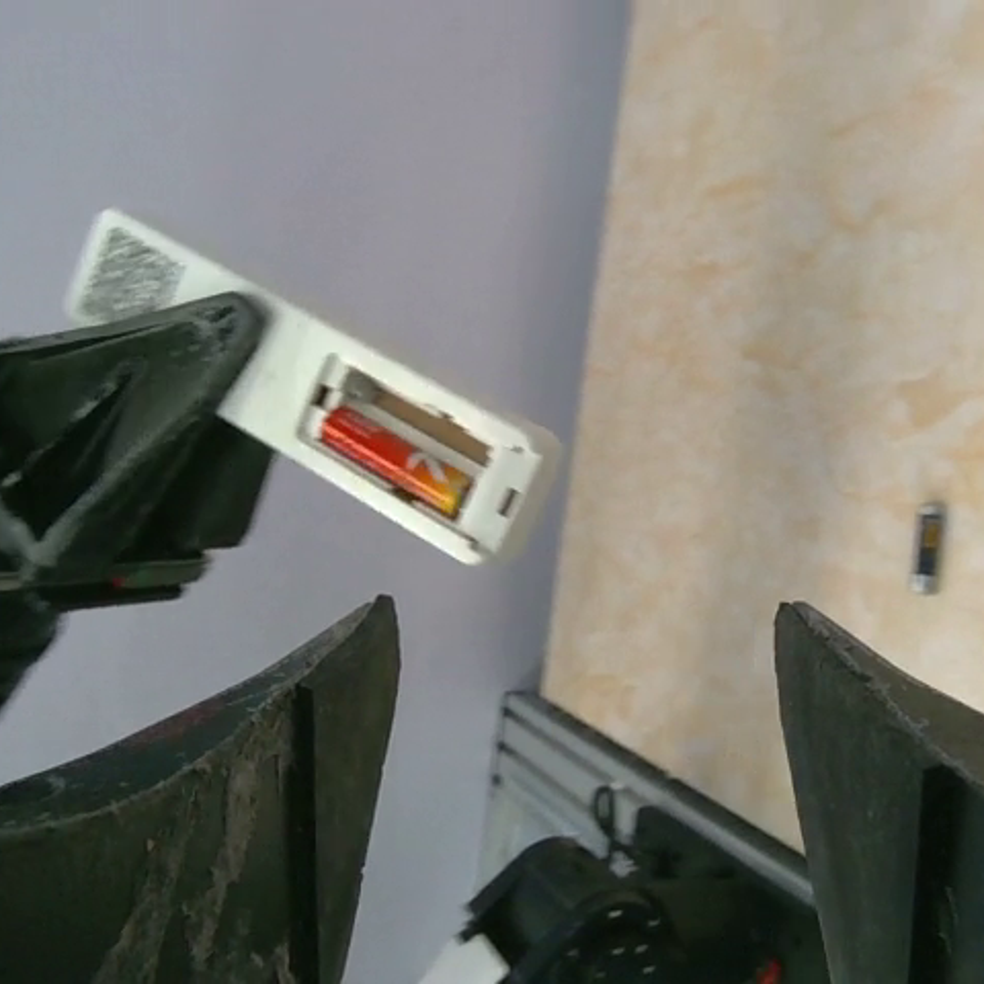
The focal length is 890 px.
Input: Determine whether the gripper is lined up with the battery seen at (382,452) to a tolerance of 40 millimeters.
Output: no
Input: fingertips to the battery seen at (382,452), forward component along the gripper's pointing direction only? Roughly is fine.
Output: about 0.07 meters
